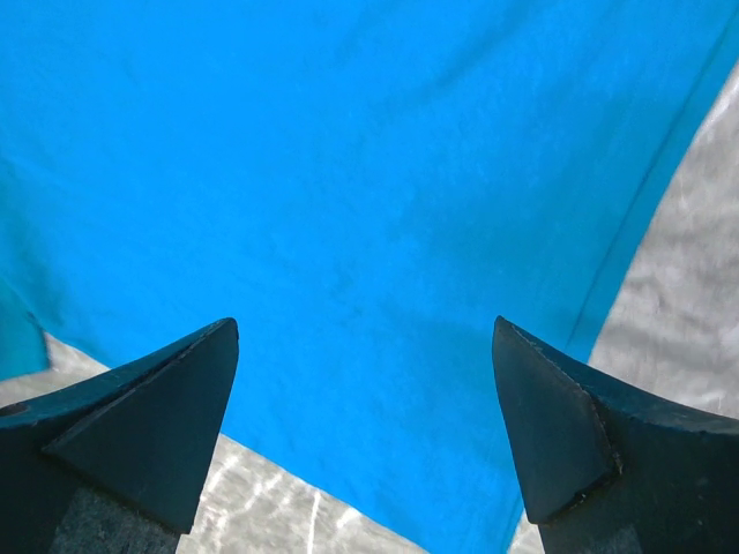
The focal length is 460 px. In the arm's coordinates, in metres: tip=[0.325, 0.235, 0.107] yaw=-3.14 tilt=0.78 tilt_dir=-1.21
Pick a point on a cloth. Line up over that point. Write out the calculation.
Cloth: at (348, 163)
Where the gripper would land: (431, 282)
Error right in the image ≈ -0.046 m
Error up in the image ≈ 0.063 m
Image right, in the arm's axes = (cos(yaw), sin(yaw)) = (cos(-3.14), sin(-3.14)) = (-1.000, -0.002)
Image up, in the arm's axes = (-sin(yaw), cos(yaw)) = (0.002, -1.000)
Move = error right × image right + error up × image up = -0.046 × (-1.000, -0.002) + 0.063 × (0.002, -1.000) = (0.046, -0.063) m
New position = tip + move = (0.325, 0.235) + (0.046, -0.063) = (0.371, 0.172) m
Distance to move = √(0.046² + (-0.063)²) = 0.078 m
Lined up already (within 0.02 m)? 0.078 ≥ 0.02, so no
